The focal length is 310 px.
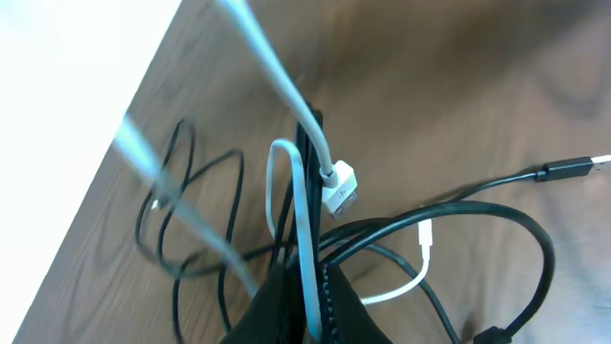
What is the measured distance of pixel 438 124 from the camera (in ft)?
0.888

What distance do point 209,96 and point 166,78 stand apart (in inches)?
4.57

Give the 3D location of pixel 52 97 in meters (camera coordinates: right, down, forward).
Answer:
(-0.339, -0.099, 0.407)

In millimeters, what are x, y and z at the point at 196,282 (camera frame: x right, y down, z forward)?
(-112, 110, 311)

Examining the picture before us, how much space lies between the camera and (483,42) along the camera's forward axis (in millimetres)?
283

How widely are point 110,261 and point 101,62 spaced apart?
29.0 centimetres

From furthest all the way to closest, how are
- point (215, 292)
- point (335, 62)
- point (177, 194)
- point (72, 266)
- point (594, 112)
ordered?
1. point (72, 266)
2. point (177, 194)
3. point (335, 62)
4. point (215, 292)
5. point (594, 112)

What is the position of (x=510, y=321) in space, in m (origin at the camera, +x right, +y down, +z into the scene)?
(0.132, 0.097, 0.199)

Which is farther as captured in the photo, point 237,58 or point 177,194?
point 237,58

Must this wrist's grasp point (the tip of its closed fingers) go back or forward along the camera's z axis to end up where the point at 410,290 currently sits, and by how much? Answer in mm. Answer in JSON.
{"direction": "forward", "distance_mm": 134}

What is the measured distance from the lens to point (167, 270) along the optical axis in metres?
0.331

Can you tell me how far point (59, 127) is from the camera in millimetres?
416

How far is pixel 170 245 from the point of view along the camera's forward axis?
1.128 ft

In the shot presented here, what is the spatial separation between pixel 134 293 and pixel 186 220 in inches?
3.83

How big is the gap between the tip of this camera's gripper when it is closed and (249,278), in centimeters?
21.0

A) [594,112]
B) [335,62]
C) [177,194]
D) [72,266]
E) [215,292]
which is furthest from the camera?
[72,266]

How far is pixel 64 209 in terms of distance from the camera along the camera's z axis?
0.428 metres

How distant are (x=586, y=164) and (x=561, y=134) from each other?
29mm

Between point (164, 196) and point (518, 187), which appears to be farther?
point (164, 196)

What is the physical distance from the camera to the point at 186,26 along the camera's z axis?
0.517 meters

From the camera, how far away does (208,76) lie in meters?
0.435

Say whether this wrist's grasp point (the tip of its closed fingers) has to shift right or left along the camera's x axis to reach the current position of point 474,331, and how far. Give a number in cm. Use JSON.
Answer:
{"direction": "right", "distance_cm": 11.3}

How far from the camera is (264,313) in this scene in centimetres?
6.5

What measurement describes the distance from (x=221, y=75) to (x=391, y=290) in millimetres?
344

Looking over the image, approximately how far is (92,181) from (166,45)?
0.249 meters

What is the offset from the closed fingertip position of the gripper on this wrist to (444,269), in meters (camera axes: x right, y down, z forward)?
(0.101, 0.038, 0.131)
